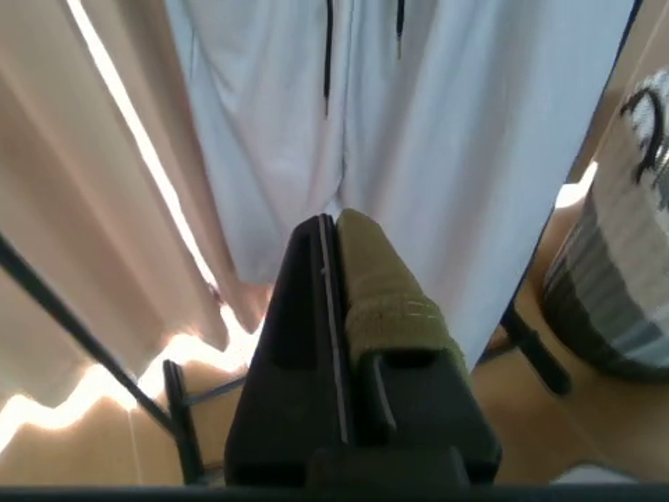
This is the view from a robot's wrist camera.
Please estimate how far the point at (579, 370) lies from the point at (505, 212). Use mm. That's roughly 810 mm.
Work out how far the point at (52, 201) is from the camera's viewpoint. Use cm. Looks like 57.1 cm.
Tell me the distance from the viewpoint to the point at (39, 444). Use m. I'd say 0.888 m.
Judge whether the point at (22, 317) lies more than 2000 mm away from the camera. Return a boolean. False
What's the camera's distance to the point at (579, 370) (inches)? About 38.4 in.
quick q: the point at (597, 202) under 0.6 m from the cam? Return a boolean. False
